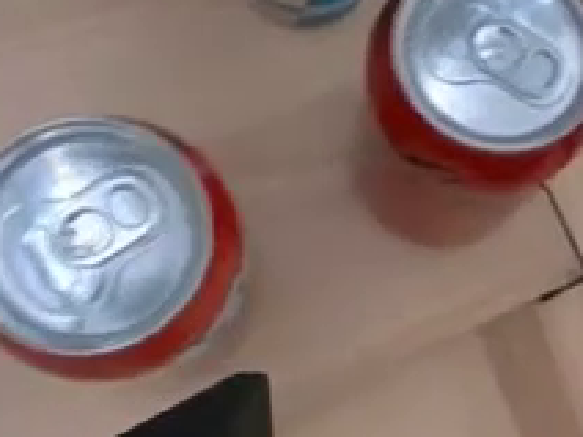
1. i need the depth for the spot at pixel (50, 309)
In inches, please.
About 8.4 inches.
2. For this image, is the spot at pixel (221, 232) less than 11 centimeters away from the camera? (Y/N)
N.
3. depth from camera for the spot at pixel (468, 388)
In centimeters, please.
About 36.9 centimeters.
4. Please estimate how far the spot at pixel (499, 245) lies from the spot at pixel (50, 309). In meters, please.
About 0.179 meters.
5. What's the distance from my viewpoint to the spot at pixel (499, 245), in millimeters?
About 335 millimeters.
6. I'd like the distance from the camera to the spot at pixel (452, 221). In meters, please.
About 0.286 meters.
